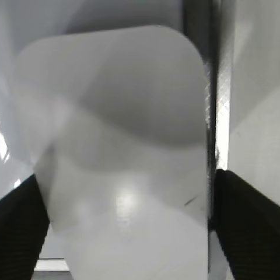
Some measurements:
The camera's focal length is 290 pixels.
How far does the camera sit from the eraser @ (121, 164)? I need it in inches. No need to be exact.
4
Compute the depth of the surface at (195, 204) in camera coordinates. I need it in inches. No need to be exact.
4
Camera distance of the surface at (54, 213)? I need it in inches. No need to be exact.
4
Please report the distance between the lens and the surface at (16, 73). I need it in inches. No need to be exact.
3
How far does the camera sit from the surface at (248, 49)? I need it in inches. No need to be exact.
5
